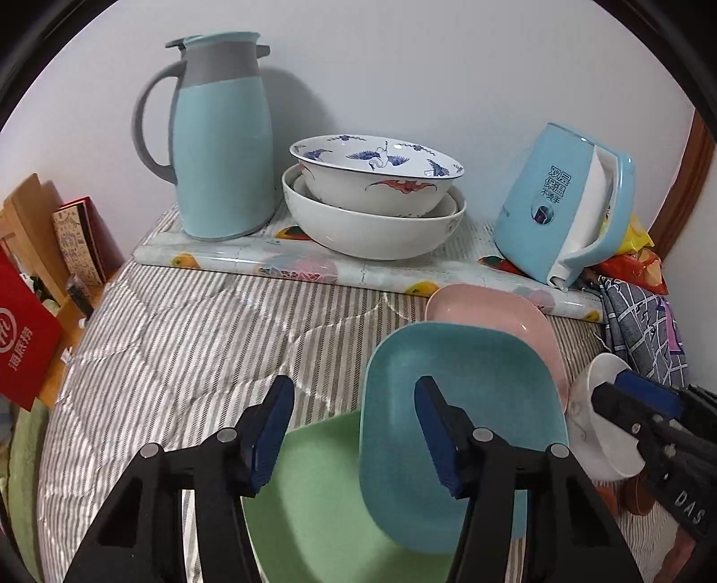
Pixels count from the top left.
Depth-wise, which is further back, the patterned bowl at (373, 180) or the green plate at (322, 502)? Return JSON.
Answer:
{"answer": "patterned bowl"}
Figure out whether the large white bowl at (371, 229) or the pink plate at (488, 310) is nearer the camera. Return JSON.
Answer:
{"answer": "large white bowl"}
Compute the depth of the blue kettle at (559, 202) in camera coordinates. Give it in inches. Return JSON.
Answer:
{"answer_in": 8.9}
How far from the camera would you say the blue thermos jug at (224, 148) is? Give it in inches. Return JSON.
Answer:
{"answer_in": 8.5}
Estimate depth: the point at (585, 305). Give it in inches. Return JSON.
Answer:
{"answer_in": 10.1}
